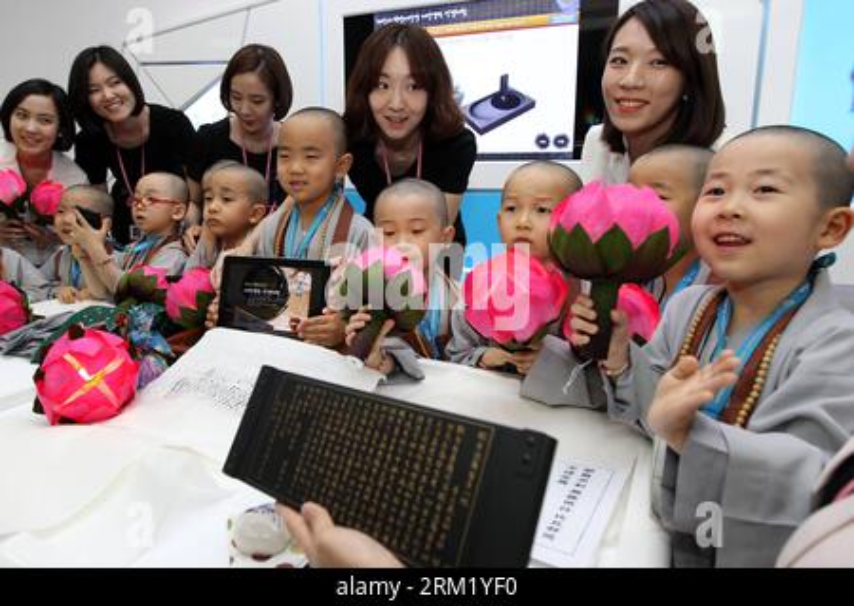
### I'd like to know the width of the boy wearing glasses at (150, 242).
0.30 meters

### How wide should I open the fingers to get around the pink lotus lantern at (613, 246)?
0.17 meters

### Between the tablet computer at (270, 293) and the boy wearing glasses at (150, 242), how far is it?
0.77 meters

